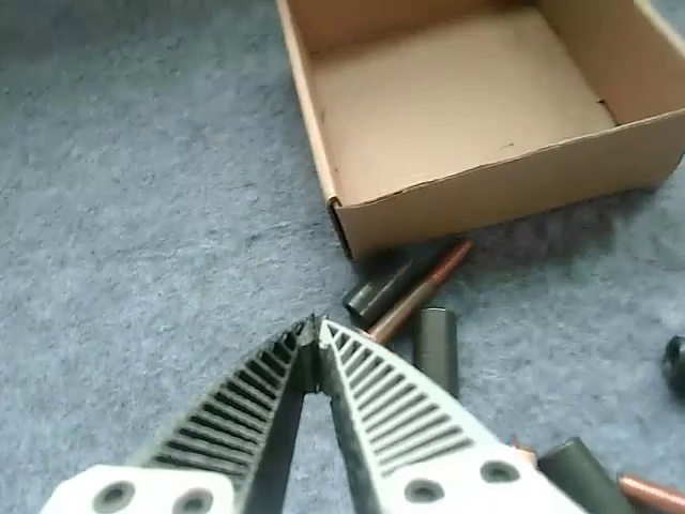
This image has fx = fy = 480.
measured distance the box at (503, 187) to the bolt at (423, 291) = 5.4 cm
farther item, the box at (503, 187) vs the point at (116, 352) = the point at (116, 352)
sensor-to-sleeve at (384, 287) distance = 20.3 cm
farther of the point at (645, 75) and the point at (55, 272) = the point at (55, 272)
